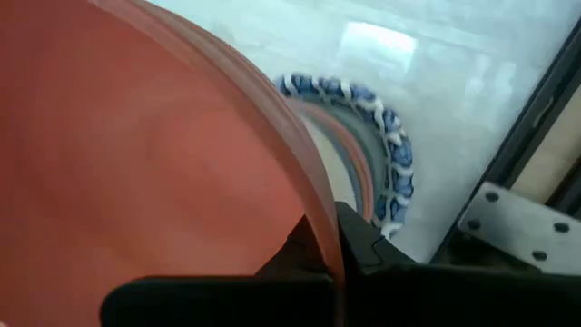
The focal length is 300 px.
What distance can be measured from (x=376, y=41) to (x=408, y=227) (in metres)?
0.190

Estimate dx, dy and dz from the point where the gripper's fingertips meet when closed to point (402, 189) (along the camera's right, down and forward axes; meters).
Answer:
(0.082, 0.002, 0.135)

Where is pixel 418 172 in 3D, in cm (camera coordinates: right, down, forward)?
(12.7, 0.7, 29.3)

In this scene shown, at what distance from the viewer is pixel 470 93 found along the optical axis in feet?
0.863

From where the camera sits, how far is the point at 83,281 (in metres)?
0.137

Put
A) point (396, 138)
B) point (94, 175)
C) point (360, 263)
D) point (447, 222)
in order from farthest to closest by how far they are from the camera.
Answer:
point (447, 222)
point (396, 138)
point (94, 175)
point (360, 263)

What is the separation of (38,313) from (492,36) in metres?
0.356

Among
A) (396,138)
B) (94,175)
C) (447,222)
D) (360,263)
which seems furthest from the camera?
(447,222)

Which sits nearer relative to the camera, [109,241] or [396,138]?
[109,241]

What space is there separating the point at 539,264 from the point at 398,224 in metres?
0.127

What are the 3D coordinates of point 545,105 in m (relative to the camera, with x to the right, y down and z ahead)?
(0.209, -0.049, 0.240)

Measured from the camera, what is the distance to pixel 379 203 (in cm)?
26.5

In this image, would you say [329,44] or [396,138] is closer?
[396,138]

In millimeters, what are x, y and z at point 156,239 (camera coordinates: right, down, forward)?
(-66, 36, 144)

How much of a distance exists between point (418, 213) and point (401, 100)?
115 millimetres

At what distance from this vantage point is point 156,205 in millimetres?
144

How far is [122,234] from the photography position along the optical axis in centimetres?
14.4

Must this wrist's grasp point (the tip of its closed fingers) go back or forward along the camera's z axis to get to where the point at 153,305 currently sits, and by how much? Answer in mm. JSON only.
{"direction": "back", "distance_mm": 73}

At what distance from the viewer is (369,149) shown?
0.264 m

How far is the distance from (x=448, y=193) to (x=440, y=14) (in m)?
0.165

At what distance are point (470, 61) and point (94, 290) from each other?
0.319 metres

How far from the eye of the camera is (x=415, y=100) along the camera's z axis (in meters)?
0.282

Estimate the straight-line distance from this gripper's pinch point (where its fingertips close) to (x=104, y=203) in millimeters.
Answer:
106

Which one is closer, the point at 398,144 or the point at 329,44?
the point at 398,144

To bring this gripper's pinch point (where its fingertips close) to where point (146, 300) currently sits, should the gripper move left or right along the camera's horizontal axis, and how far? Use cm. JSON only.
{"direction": "left", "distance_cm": 2.8}

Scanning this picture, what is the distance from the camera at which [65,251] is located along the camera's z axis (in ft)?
0.451

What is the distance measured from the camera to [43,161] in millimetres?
132
